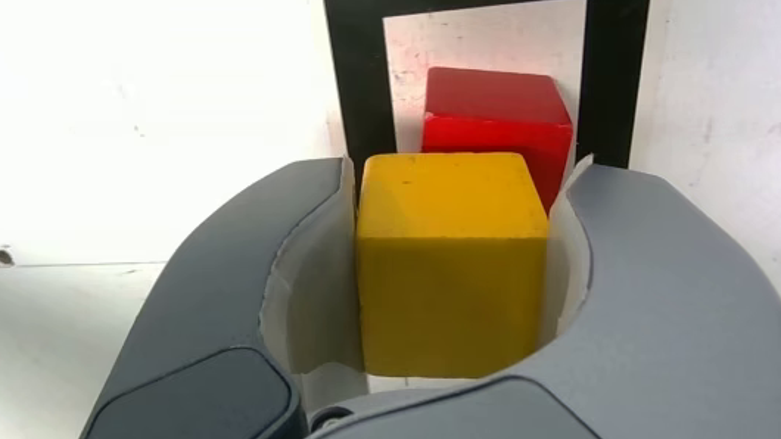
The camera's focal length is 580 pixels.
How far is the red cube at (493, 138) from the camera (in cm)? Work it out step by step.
True size ≈ 3.9 cm
Endpoints: (424, 131), (572, 146)
Size in pixels = √((572 - 424)² + (146 - 131)²) = 149 px
Depth = focal length · true size / size in pixels = 580 · 3.9 / 149 = 15.2 cm
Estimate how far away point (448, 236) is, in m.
0.112
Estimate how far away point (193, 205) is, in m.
0.230
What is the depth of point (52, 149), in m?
0.223
